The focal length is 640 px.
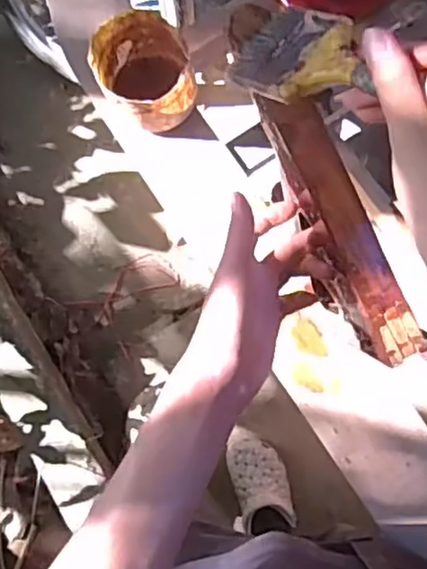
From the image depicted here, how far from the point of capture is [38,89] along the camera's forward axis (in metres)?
1.683

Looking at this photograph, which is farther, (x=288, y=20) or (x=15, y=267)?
(x=15, y=267)

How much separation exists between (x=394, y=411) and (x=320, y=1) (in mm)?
557

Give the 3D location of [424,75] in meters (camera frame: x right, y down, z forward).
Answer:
(0.119, -0.117, 0.353)

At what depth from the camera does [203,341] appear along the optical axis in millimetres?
461

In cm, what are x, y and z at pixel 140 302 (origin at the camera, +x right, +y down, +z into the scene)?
(-17.9, 4.3, 159.8)

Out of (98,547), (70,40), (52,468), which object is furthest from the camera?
(52,468)

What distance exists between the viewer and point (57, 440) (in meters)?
1.423

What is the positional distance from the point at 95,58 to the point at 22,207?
0.943 m

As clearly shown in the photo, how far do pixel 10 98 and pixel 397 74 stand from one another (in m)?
1.544

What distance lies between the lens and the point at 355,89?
39.5 centimetres

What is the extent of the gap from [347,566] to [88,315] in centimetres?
115.5

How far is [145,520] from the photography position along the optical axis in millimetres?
427

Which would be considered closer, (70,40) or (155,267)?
(70,40)

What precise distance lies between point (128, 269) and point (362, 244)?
3.835ft

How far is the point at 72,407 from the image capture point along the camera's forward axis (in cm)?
146.9

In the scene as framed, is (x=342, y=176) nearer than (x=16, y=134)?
Yes

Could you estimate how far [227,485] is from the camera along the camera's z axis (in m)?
1.442

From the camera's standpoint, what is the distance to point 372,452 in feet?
2.511

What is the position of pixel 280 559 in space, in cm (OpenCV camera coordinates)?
(5.8, 23.8, 57.0)

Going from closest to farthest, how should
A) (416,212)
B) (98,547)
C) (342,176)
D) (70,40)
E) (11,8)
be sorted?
(416,212), (98,547), (342,176), (70,40), (11,8)

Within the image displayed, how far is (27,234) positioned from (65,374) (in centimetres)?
36.6

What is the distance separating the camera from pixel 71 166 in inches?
65.68
